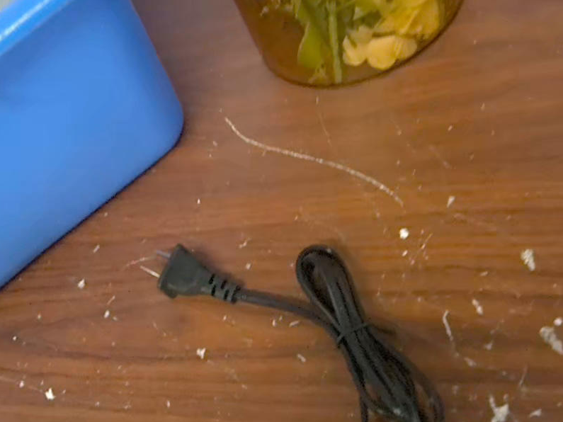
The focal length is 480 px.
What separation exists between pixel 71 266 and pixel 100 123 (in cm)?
9.8

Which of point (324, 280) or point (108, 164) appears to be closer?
point (324, 280)

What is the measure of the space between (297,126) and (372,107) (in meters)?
0.048

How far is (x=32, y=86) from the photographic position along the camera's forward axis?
248mm

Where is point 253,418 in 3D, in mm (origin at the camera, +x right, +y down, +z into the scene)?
(-13, 96, 222)

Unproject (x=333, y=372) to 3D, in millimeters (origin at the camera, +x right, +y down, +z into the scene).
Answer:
(25, 73, 223)

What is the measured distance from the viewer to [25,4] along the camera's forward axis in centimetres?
22.4

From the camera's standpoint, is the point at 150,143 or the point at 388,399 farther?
the point at 150,143

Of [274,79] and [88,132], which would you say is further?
[274,79]

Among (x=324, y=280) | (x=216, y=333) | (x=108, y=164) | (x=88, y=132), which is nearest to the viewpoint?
(x=324, y=280)

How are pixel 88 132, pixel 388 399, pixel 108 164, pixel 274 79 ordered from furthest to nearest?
pixel 274 79, pixel 108 164, pixel 88 132, pixel 388 399

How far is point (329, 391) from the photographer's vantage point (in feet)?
0.715

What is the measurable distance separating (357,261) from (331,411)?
0.074 meters

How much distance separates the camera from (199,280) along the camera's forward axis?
267 millimetres

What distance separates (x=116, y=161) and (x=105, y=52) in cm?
7.2

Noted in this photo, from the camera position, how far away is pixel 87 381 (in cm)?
26.7

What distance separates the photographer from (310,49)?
0.303 metres

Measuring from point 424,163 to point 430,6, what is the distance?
0.089m

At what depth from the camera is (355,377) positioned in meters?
0.206

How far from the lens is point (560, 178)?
0.239 metres

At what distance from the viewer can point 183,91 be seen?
37.8cm

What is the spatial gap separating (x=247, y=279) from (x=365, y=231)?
70 millimetres

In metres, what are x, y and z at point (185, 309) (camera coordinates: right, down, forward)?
(-0.056, 0.055, 0.272)
